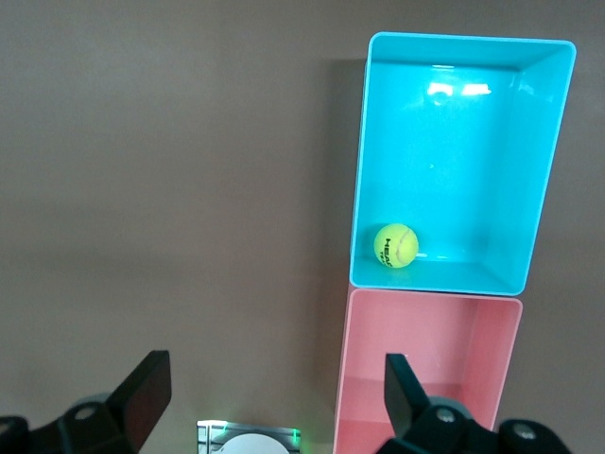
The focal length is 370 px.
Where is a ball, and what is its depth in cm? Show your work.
Pixel: (395, 244)
Opposite edges: (373, 245), (418, 245)
Apparent span = 418 - 373 = 45 px
Actual span ≈ 6.6 cm
Depth = focal length · actual span / apparent span = 370 · 6.6 / 45 = 54.3 cm
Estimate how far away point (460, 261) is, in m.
0.596
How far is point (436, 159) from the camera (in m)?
0.556
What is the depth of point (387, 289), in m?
0.507
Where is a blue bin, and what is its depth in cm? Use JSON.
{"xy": [455, 142], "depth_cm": 54.9}
